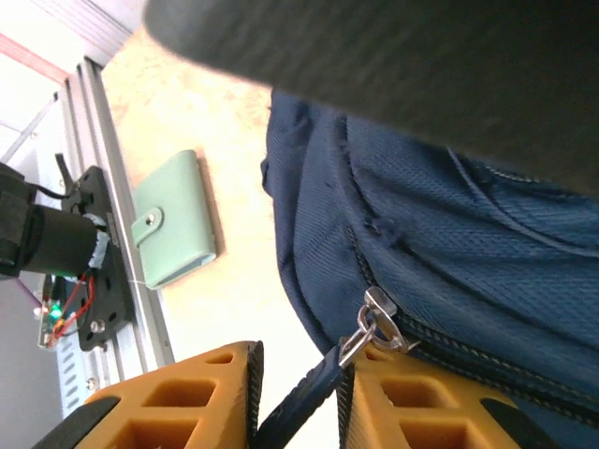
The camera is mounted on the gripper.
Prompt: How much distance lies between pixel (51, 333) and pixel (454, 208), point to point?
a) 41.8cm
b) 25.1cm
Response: a

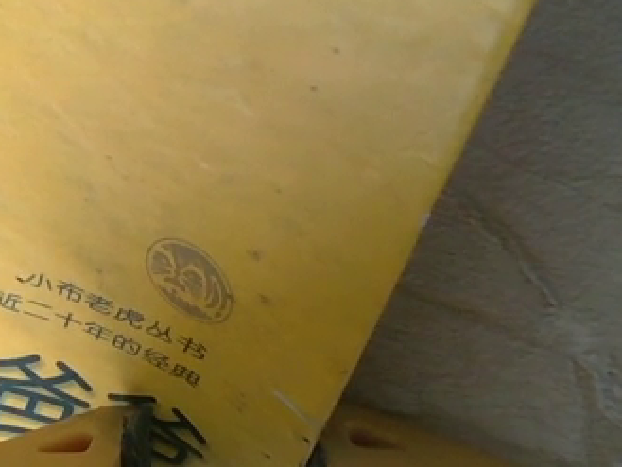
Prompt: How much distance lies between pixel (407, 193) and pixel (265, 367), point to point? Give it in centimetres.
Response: 2.6cm.

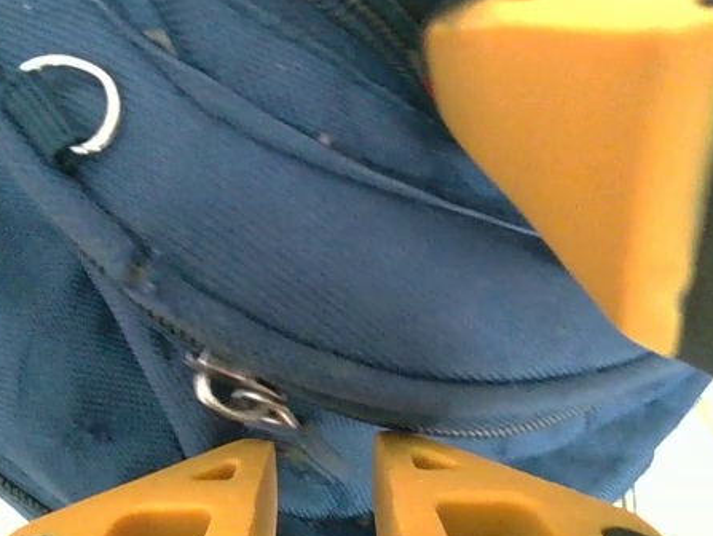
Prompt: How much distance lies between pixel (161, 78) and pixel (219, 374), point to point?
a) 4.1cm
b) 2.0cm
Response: a

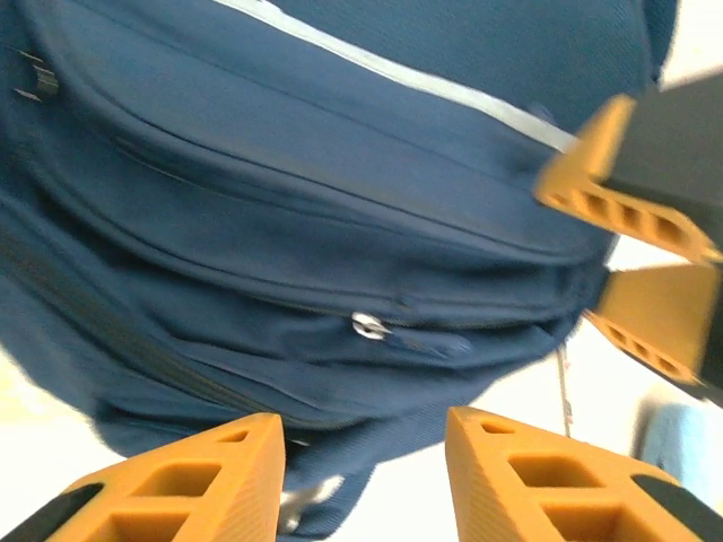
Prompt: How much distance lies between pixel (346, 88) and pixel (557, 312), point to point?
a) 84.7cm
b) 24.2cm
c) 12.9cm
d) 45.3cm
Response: c

